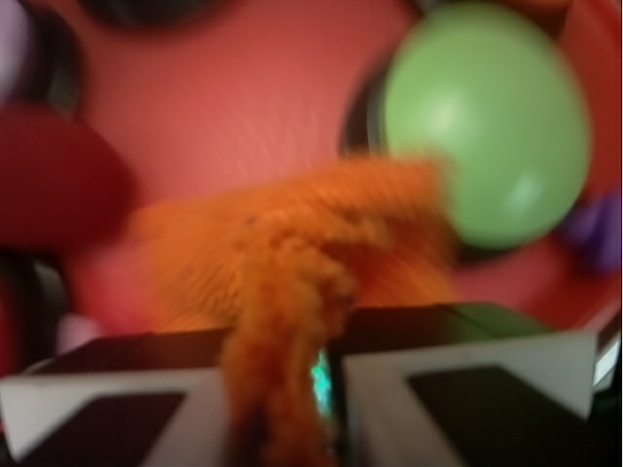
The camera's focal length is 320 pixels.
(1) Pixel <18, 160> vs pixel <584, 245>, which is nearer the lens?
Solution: pixel <18, 160>
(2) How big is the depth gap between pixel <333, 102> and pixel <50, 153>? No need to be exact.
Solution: about 4 centimetres
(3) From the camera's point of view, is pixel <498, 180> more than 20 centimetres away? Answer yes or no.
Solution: no
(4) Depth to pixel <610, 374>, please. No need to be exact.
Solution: about 11 centimetres
